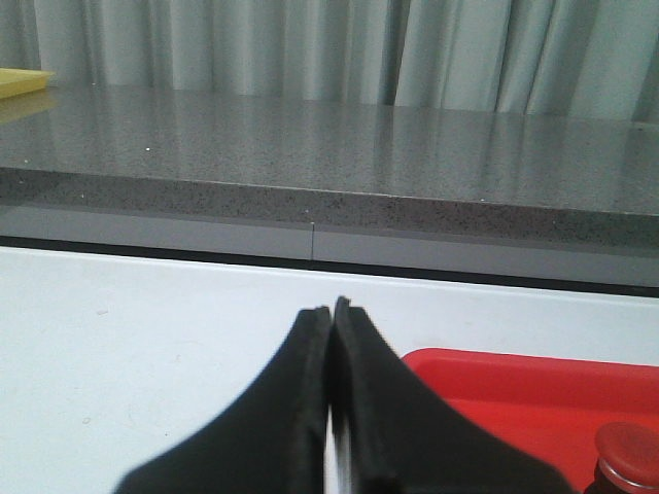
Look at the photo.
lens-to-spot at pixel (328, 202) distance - 54.1cm
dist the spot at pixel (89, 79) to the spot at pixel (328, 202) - 88.8cm
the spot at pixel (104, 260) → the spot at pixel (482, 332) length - 41.1cm
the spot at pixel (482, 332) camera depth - 47.8cm
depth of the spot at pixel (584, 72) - 110.8cm
